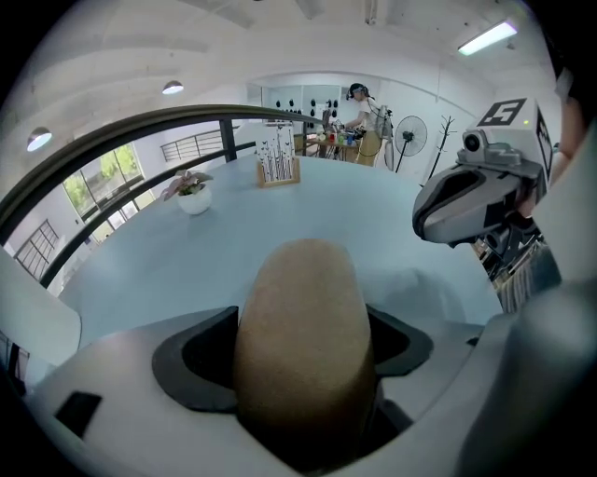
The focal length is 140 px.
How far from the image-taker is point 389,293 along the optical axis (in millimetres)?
134

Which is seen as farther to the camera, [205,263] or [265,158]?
[265,158]

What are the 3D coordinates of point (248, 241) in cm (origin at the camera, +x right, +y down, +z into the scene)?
(-6.8, 0.6, 18.4)

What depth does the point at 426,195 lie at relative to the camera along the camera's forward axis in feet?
0.32

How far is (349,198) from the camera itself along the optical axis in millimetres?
291

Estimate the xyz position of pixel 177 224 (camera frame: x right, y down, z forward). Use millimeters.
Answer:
(-218, -24, 207)

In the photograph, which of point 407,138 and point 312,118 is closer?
point 312,118

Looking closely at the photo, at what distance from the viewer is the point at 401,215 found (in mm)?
256

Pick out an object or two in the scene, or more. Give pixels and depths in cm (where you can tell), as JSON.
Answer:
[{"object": "dark railing", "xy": [139, 127]}, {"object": "wooden holder", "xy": [278, 167], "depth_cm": 31.1}, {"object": "small potted plant", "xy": [192, 198], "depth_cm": 19.9}]

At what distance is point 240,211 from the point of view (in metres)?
0.24

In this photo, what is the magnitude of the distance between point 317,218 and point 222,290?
17.2cm

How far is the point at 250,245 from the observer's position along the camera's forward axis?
0.18 metres

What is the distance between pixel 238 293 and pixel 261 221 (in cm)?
12.1

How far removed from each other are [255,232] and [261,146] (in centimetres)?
21.0

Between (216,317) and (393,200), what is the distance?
1.283ft

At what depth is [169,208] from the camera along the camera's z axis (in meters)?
0.25

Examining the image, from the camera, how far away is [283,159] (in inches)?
12.14

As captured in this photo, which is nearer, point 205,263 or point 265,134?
point 205,263
